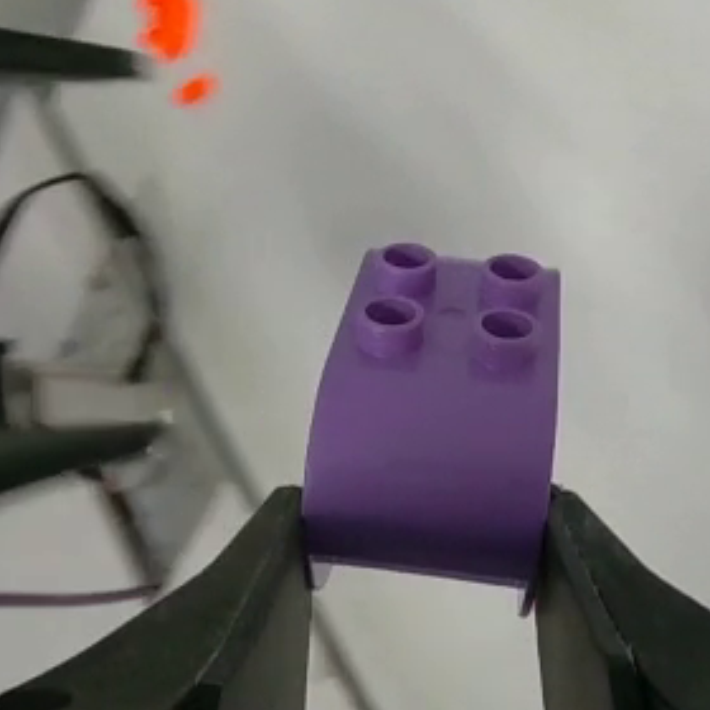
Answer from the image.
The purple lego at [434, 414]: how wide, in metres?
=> 0.031
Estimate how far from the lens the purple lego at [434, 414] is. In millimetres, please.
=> 129
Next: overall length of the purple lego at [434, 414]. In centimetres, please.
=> 4.6
